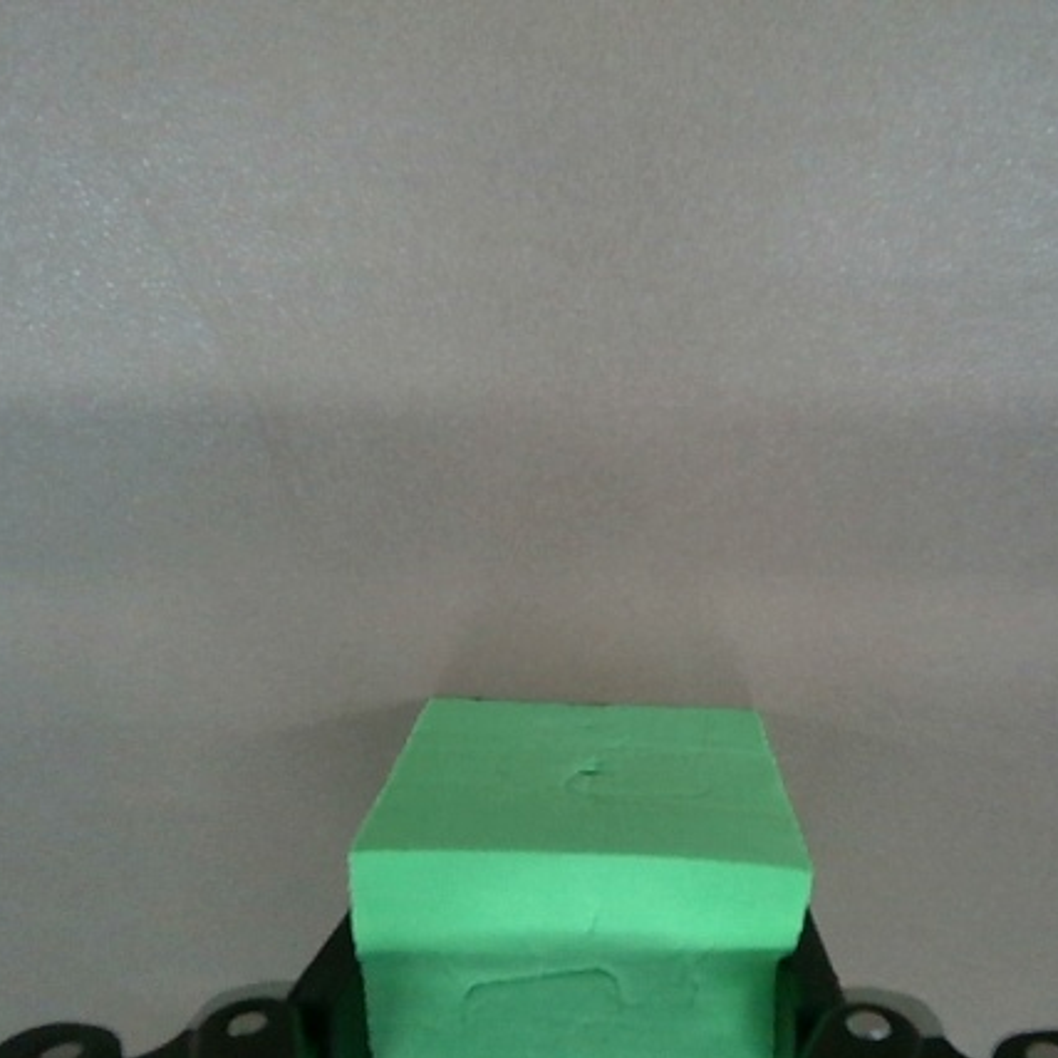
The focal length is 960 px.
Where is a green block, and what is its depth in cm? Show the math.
Location: (581, 878)
Opposite edges: (358, 944), (794, 944)
Apparent size = 794 - 358 = 436 px
Actual size ~ 5.9 cm
Distance from the camera = focal length * actual size / apparent size = 960 * 5.9 / 436 = 13.0 cm
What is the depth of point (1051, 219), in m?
0.158
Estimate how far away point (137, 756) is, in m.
0.182
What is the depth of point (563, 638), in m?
0.176
